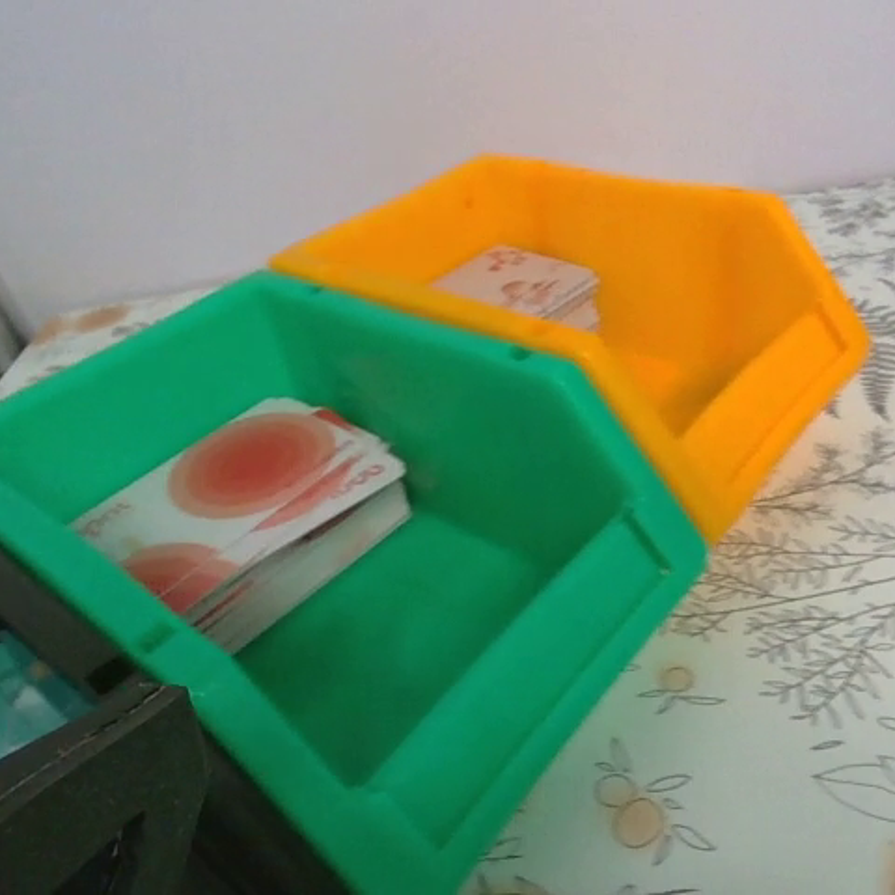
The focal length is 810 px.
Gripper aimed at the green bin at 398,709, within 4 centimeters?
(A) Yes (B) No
B
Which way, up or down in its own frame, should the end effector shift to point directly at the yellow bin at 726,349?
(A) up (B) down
B
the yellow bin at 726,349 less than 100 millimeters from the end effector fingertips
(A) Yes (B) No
B
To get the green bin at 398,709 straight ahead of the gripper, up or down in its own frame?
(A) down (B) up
A
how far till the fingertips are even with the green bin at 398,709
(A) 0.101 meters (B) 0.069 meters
A
